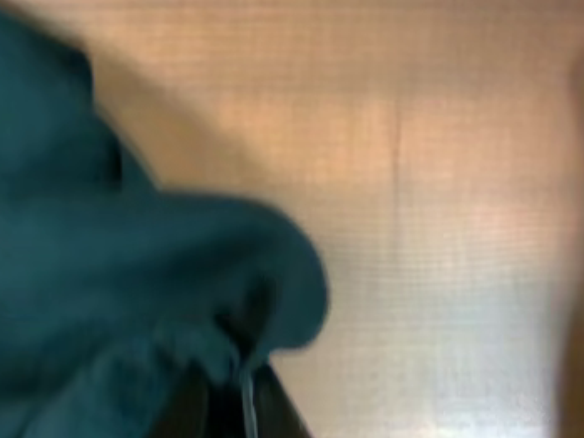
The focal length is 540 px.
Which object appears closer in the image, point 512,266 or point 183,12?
point 183,12

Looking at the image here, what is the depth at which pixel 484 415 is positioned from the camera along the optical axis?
301mm

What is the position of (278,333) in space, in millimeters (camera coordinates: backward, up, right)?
(-277, -57, -8)

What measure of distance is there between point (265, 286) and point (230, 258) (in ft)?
0.074

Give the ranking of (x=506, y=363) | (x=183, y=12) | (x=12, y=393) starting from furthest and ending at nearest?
(x=506, y=363)
(x=183, y=12)
(x=12, y=393)

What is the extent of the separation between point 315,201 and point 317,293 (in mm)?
47

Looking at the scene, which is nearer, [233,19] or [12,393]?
[12,393]

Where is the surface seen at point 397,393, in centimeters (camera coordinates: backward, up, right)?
(-29.3, -8.9, 5.3)

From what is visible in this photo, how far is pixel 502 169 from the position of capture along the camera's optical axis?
1.009ft

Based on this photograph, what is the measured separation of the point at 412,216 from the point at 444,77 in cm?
7.8

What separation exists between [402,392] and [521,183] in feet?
0.422

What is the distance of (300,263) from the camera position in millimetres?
280

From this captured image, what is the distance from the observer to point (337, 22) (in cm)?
29.4

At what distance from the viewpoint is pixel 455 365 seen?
0.980 ft

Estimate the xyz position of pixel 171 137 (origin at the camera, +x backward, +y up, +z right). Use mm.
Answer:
(-275, 42, -63)

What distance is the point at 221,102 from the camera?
281mm

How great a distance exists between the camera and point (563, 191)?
313 millimetres

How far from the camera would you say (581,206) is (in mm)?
315

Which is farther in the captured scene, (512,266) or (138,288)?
(512,266)

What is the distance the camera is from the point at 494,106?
0.308 metres

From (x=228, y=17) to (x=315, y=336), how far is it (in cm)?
17.4

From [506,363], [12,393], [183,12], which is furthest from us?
[506,363]

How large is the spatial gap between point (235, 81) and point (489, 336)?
19.0cm
